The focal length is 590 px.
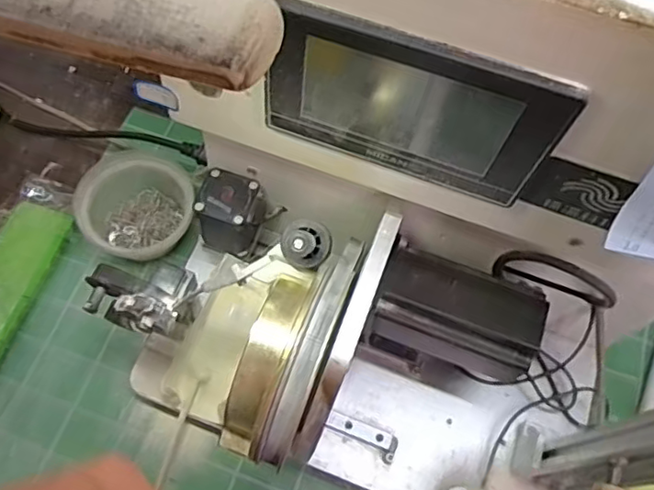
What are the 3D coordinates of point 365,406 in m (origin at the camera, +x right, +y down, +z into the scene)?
(0.029, 0.127, 0.467)

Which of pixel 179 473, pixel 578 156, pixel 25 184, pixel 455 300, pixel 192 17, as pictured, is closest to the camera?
pixel 192 17

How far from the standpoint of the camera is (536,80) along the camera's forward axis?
24.3 centimetres

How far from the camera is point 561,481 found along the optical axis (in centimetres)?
45.2

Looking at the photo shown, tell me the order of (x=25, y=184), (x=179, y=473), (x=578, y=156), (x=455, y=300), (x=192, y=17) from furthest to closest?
(x=25, y=184)
(x=179, y=473)
(x=455, y=300)
(x=578, y=156)
(x=192, y=17)

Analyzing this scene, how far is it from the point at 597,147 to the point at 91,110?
0.499 metres

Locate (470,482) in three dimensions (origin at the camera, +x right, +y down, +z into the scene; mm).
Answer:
(107, 178, 450)

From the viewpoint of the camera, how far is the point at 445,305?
15.98 inches

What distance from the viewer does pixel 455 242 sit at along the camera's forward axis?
443mm

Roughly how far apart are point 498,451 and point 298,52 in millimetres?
343

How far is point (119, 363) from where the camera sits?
0.482 meters

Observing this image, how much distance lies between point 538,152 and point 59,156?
18.84 inches

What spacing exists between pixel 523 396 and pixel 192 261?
0.296 metres

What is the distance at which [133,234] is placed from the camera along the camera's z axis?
52.0 cm

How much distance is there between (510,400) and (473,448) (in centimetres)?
5.1

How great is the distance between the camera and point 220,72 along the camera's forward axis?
0.464 feet

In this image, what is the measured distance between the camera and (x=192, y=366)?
18.14 inches

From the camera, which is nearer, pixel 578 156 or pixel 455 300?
pixel 578 156

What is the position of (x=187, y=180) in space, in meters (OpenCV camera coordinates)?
(-0.125, -0.058, 0.524)

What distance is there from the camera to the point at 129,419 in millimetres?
464

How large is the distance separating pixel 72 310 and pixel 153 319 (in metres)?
0.183

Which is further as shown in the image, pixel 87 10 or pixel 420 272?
pixel 420 272
